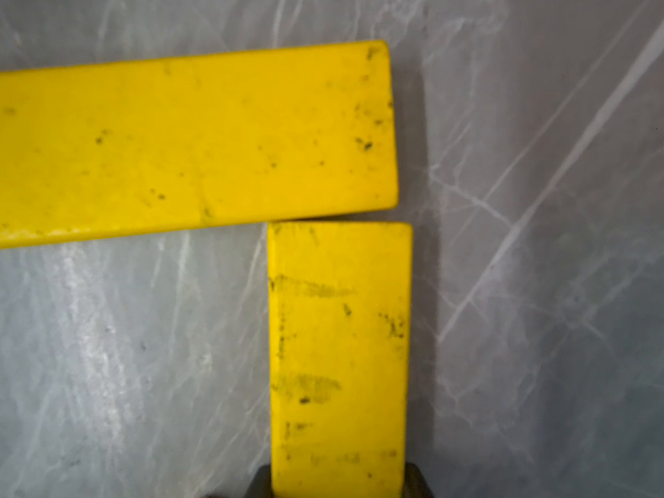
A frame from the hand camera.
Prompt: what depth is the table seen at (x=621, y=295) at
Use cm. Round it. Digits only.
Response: 10

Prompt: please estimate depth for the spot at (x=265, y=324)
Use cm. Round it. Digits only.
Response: 9

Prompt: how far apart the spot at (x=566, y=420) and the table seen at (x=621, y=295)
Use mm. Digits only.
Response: 34

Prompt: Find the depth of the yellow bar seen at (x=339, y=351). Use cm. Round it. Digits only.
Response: 8

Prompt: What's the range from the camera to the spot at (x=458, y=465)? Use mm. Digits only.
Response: 97

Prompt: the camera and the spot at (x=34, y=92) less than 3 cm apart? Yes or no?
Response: No

